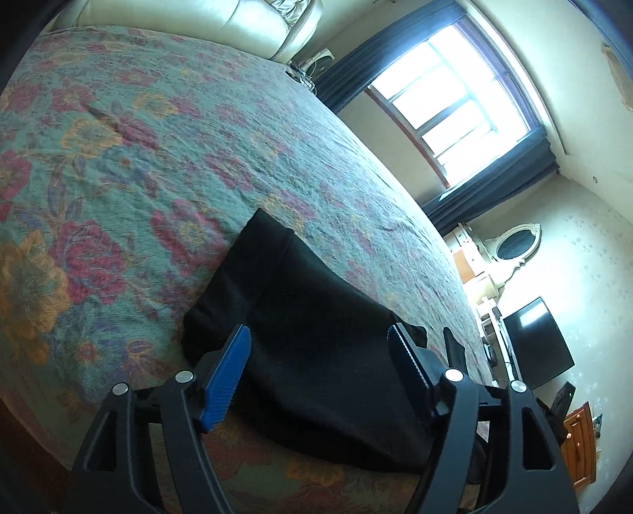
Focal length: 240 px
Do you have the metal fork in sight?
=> No
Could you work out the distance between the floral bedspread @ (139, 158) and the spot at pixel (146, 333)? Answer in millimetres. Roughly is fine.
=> About 161 mm
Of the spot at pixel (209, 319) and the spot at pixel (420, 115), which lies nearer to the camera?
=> The spot at pixel (209, 319)
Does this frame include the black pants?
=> Yes
